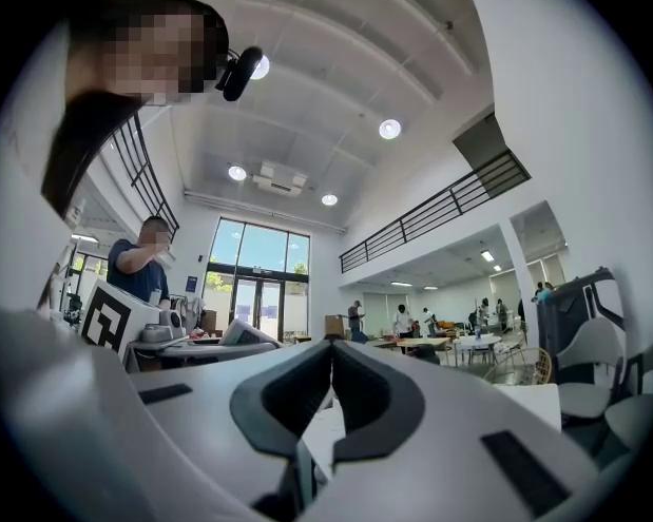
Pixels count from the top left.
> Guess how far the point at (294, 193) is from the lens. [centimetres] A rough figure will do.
518 centimetres.
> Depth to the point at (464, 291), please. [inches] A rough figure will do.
208 inches.
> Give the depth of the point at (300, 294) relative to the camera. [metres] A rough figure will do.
5.59 metres.
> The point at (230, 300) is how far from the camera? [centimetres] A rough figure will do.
448 centimetres.
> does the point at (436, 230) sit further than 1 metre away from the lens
Yes.
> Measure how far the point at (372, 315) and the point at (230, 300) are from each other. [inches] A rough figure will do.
212 inches.
